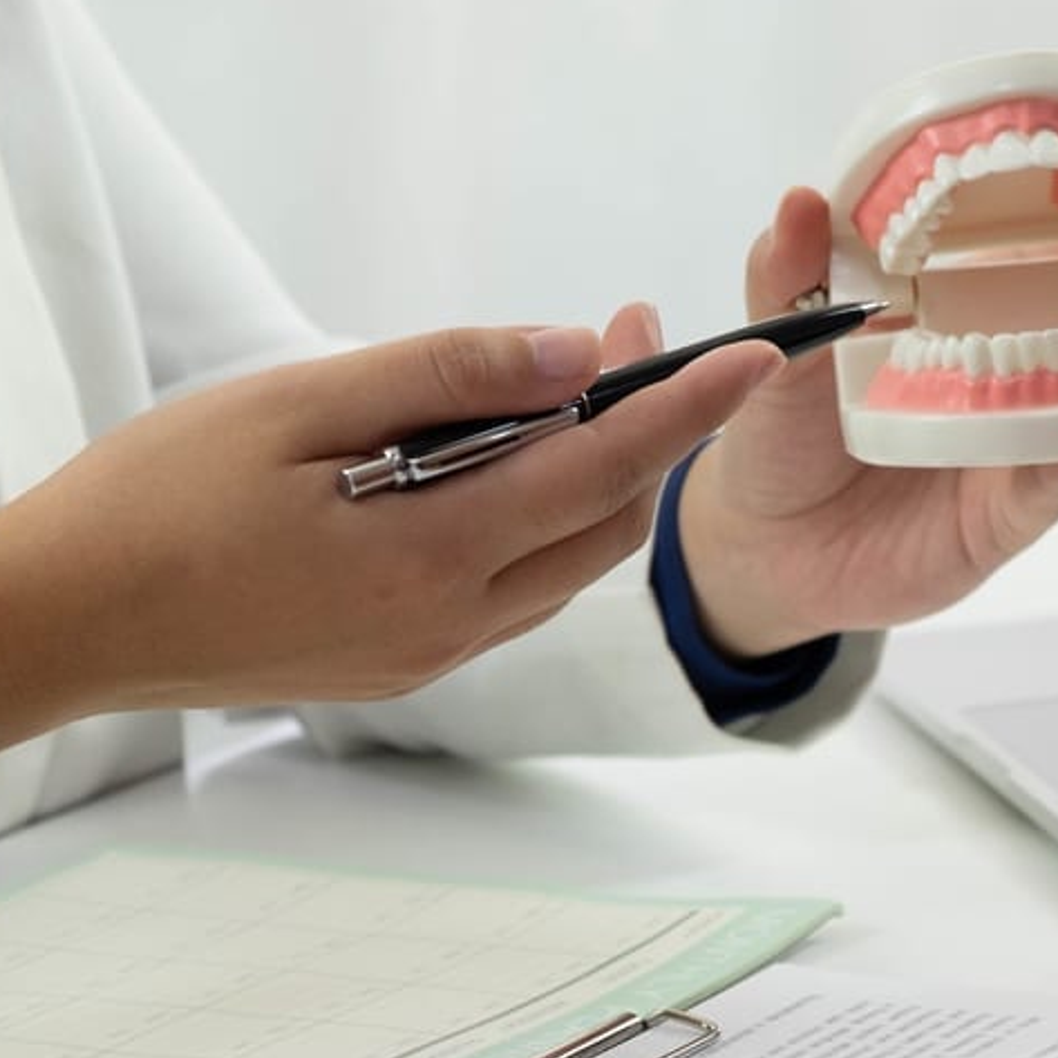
Roughly how long would you say the black pen at pixel x=580, y=410 is in millimeters? Number only.
117
